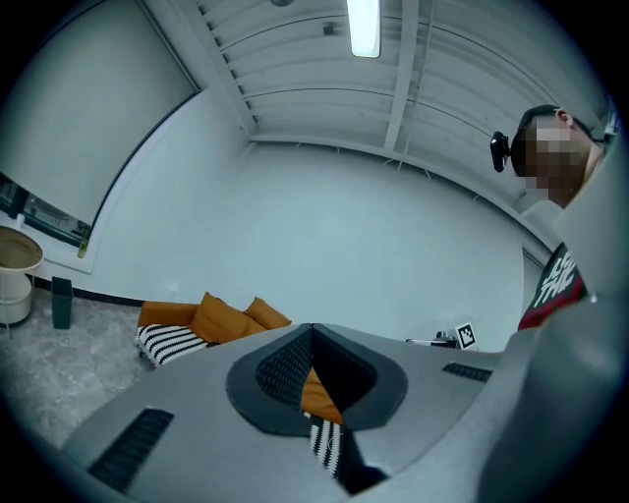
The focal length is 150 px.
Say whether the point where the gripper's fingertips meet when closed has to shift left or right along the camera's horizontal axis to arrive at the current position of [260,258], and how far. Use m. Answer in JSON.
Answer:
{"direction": "left", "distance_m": 0.475}

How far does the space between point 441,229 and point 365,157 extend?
1.206m

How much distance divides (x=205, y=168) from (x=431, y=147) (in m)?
2.397

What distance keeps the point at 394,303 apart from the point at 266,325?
101.9cm

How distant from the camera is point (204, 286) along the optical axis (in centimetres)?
124.4

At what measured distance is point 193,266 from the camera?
1312mm

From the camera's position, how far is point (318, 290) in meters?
1.187

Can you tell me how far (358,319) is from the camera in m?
1.090

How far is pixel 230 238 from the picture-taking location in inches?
55.00

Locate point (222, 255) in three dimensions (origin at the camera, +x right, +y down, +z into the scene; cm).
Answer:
(-88.6, 4.6, 133.9)

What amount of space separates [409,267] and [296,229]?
108.2 cm

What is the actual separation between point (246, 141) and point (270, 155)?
43.4 cm

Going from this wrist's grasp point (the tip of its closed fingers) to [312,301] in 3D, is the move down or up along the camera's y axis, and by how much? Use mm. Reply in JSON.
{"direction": "down", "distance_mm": 351}

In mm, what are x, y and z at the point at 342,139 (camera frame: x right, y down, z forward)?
(343, -1277, 1432)

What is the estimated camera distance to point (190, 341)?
0.722 m

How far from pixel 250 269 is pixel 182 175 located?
1.186m

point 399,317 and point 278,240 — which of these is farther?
point 278,240

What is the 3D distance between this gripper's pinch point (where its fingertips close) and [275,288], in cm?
117.9

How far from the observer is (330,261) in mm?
1256

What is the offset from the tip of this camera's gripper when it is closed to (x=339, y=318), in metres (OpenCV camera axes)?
(0.208, 0.482, 0.993)

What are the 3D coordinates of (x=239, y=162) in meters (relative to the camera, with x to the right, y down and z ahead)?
(-0.976, -1.192, 1.699)

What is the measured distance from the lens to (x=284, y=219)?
1.418 meters

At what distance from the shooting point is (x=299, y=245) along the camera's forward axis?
1324mm
